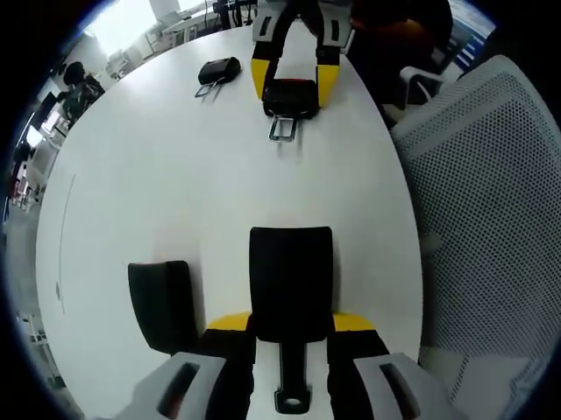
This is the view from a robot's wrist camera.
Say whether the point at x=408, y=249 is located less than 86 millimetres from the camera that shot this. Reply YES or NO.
NO
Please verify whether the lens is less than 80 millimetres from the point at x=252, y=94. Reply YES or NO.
NO
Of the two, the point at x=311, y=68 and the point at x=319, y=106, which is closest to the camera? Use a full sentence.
The point at x=311, y=68 and the point at x=319, y=106 differ in depth, and the closer of them is the point at x=319, y=106.
